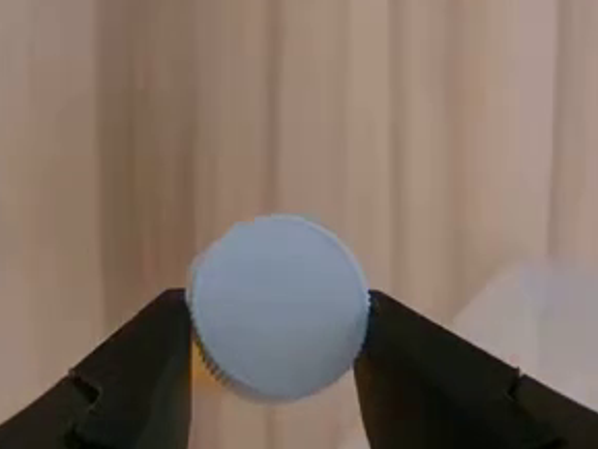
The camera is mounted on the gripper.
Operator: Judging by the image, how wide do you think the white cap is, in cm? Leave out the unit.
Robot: 2.4
